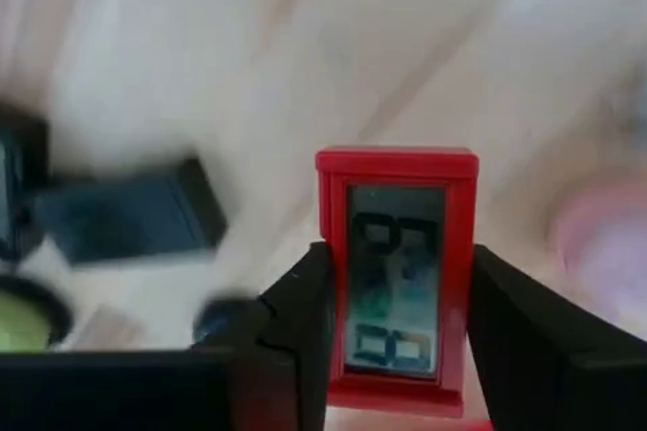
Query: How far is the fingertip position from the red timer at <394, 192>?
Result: Approx. 2.6 centimetres.
